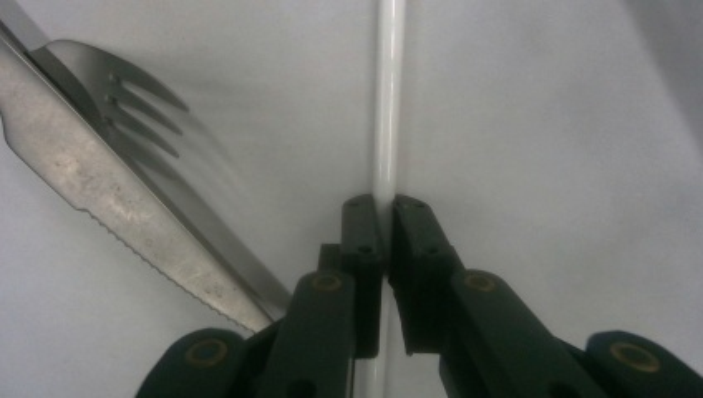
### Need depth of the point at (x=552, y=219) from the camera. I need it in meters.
0.106 m

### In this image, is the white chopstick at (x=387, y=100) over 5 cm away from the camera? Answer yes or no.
yes

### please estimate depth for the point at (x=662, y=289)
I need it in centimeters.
11.0 cm

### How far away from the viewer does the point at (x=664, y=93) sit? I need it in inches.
3.8 in

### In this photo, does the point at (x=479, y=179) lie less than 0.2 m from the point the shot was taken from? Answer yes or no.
yes

